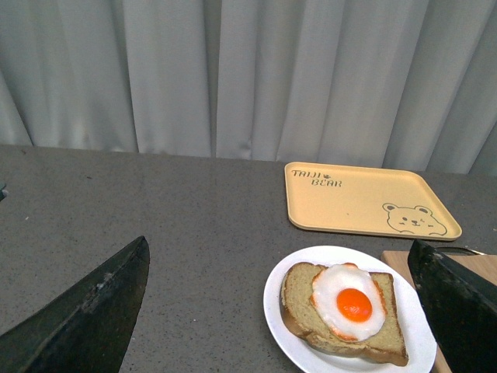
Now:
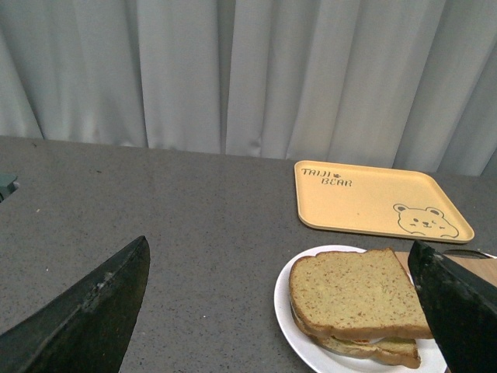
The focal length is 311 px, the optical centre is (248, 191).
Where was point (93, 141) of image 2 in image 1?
[83, 146]
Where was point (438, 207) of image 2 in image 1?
[427, 205]
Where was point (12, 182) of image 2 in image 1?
[1, 190]
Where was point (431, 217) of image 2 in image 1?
[420, 215]
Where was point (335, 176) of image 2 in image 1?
[325, 176]
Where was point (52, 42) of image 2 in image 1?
[39, 48]
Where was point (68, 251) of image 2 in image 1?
[58, 258]
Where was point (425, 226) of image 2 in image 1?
[414, 224]
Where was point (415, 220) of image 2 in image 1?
[404, 219]
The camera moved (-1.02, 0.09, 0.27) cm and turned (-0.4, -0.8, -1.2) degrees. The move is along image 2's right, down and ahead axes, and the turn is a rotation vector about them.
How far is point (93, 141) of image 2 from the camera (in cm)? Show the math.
In image 1: (83, 146)
Lens distortion: small
Corrected for the turn = (83, 146) rotated by (0.4, 0.8, 1.2) degrees = (89, 141)
Disparity in x = 89 − 93 = -4 px, too small to triangulate
Depth ≈ 74.1 cm
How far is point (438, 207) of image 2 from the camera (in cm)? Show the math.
In image 1: (427, 205)
Lens distortion: small
Corrected for the turn = (427, 205) rotated by (0.4, 0.8, 1.2) degrees = (432, 207)
Disparity in x = 432 − 438 = -6 px, too small to triangulate
Depth ≈ 62.2 cm
